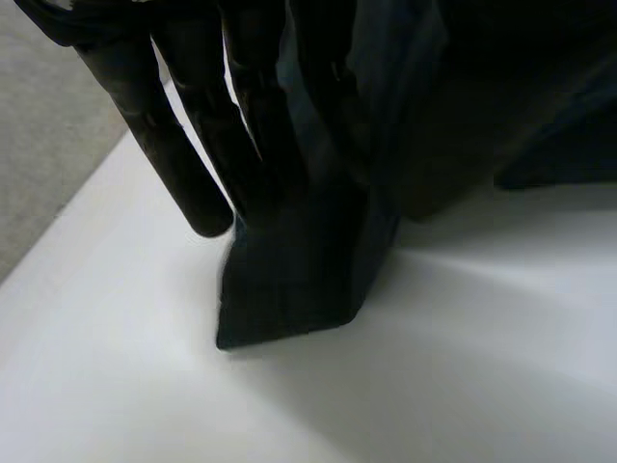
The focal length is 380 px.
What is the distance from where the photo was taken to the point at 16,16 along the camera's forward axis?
41.4 cm

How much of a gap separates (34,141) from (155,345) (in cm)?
31.4

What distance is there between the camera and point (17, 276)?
16.53 inches

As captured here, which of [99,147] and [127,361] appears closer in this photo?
[127,361]

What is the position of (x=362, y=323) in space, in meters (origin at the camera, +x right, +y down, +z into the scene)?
(0.035, 0.059, 0.250)

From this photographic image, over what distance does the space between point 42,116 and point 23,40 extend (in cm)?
8.0

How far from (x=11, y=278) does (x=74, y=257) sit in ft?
0.318

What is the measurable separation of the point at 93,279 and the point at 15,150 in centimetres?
19.8

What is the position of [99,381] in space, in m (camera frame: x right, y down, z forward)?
(-0.168, 0.118, 0.301)

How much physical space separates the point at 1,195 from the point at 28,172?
3.8cm

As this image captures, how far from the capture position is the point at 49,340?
34.4cm

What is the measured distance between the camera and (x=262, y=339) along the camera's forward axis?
10.60 inches

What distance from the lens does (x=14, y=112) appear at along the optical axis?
42.5cm

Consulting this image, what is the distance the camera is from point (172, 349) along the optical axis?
0.967ft

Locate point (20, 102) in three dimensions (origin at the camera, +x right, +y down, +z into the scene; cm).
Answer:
(-32.8, -15.0, 42.7)

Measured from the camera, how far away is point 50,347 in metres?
0.339

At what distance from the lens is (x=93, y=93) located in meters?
0.474

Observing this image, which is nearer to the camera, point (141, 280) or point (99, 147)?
point (141, 280)

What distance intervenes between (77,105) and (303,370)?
1.422 ft

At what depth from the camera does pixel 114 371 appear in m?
0.302
